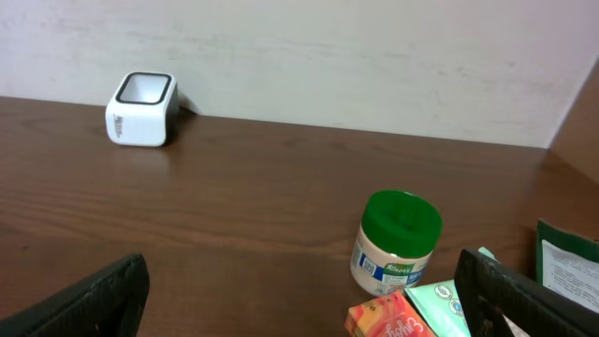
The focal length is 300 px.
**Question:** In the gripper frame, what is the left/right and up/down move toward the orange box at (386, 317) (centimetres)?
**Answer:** To center the orange box at (386, 317) on the tool axis, the gripper moves 6.9 cm right and 13.3 cm down.

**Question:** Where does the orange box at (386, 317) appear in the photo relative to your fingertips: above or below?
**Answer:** The orange box at (386, 317) appears below the fingertips in the photo.

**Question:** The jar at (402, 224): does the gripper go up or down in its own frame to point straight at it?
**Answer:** To aim directly at the jar at (402, 224), the end effector must shift, in its own frame, down.

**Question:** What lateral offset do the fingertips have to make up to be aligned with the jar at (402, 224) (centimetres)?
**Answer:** Taken left-right from the claw, the jar at (402, 224) is located 8.8 cm right.

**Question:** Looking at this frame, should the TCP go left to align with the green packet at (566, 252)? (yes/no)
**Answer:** No.

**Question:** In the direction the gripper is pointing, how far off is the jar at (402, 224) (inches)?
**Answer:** Projected onto the approach axis, the distance from the fingertips to the jar at (402, 224) comes to 5.5 in.

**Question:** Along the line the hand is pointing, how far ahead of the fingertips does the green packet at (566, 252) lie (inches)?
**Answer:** Counting only the direction the gripper points, the green packet at (566, 252) is ahead of the jaw tips by 7.8 in.

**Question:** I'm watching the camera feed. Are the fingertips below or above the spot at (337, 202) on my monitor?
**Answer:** In the camera image, the fingertips are below the spot at (337, 202).

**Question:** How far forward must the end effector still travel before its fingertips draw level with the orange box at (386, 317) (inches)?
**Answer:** The forward distance from the fingertips along the tool axis to the orange box at (386, 317) is 3.7 in.

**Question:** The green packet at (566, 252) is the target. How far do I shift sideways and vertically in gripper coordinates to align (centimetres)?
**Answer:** In the end effector's frame, pointing the fingers straight at the green packet at (566, 252) calls for a shift of 30.1 cm right and 15.5 cm down.

